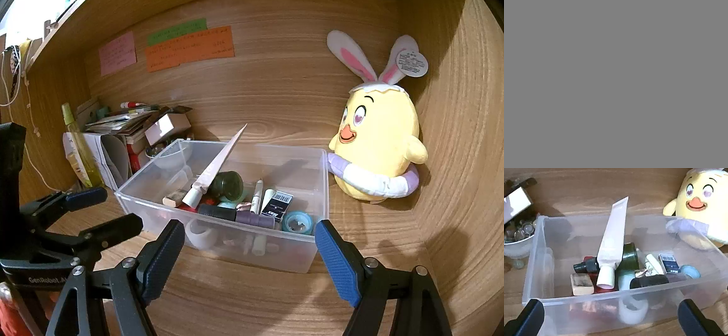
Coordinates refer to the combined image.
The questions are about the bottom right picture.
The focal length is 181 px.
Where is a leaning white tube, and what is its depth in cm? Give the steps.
Location: (613, 238)
Edge pixels: (601, 239), (623, 245)
Size in the image = sqrt((623 - 601)**2 + (245 - 239)**2) = 23 px
Physical size ~ 3.2 cm
Distance = focal length * physical size / size in the image = 181 * 3.2 / 23 = 25.2 cm
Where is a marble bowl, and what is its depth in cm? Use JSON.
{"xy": [512, 240], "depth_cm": 24.5}
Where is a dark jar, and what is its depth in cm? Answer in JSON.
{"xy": [630, 257], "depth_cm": 23.6}
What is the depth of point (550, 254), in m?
0.282
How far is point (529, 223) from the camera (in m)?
0.273
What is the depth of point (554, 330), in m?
0.174
